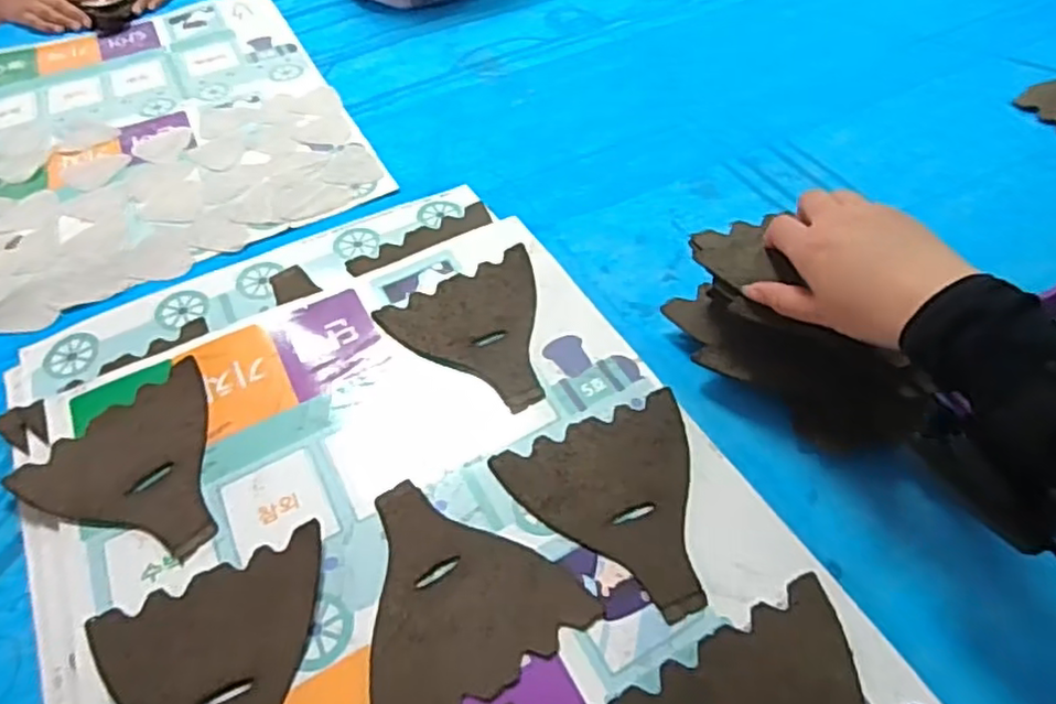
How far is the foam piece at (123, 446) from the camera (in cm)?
47.0
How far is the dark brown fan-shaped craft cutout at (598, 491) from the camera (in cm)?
44.4
